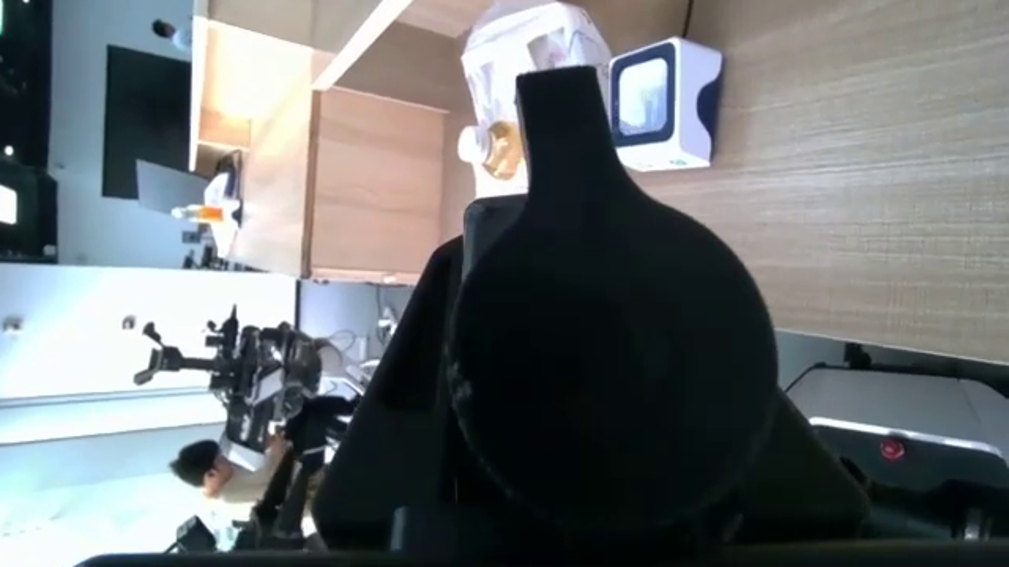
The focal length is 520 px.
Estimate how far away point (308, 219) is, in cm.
90.0
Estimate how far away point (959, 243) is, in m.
0.333
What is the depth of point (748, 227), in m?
0.460
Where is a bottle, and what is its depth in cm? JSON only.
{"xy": [489, 144], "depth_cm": 56.7}
